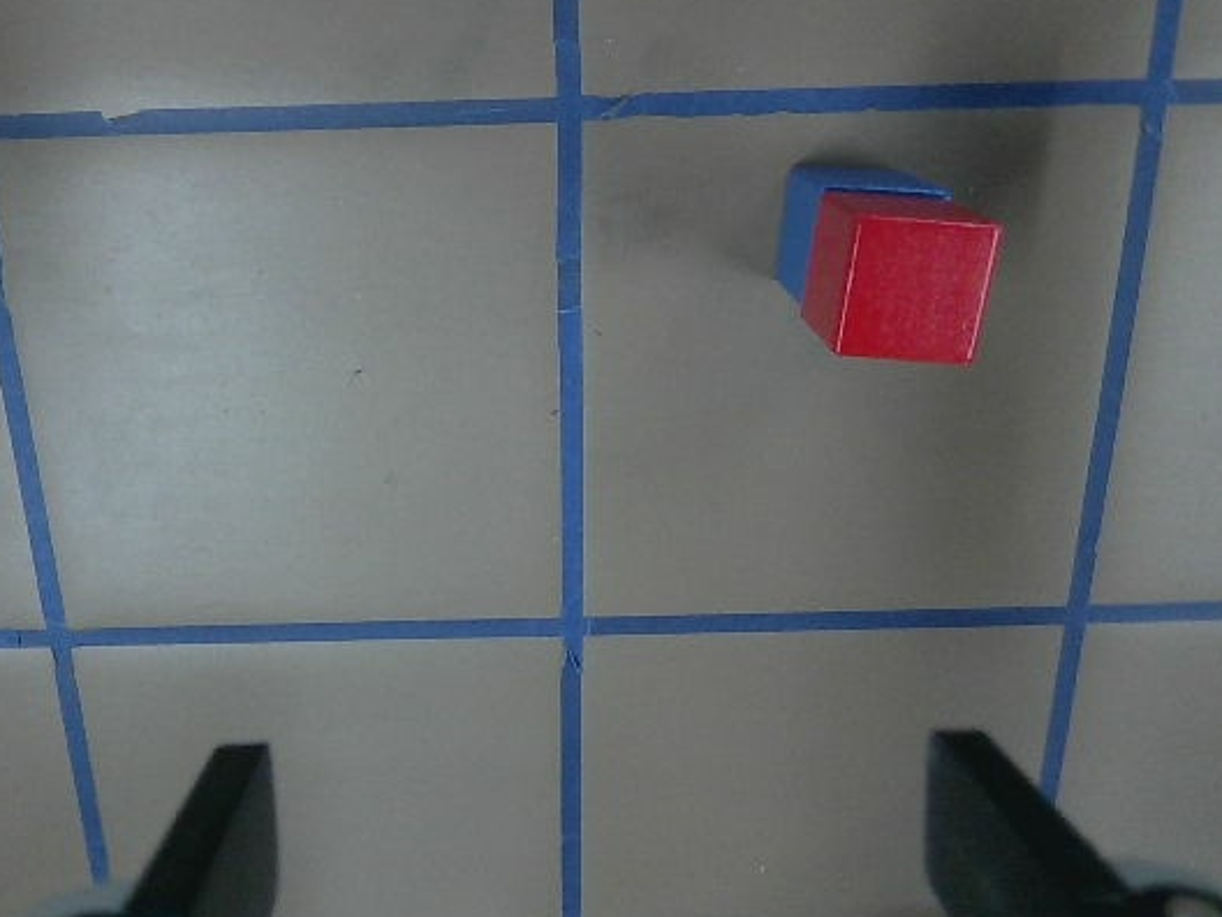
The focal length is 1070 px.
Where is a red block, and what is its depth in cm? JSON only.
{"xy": [903, 262], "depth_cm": 35.8}
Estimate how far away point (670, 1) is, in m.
0.423
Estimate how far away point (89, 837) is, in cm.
55.0
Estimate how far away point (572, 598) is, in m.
0.505
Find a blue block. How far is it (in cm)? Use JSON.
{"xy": [811, 181], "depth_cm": 41.2}
